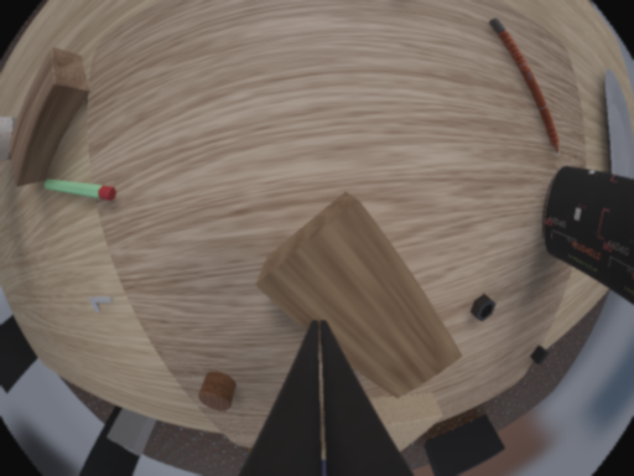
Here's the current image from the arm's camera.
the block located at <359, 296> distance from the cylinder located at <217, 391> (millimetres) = 118
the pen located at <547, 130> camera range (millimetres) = 83
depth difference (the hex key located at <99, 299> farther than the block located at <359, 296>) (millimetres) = 26
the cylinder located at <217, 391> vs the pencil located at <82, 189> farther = cylinder
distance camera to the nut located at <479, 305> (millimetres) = 114
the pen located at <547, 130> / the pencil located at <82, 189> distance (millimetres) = 303
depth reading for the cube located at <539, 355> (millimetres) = 147
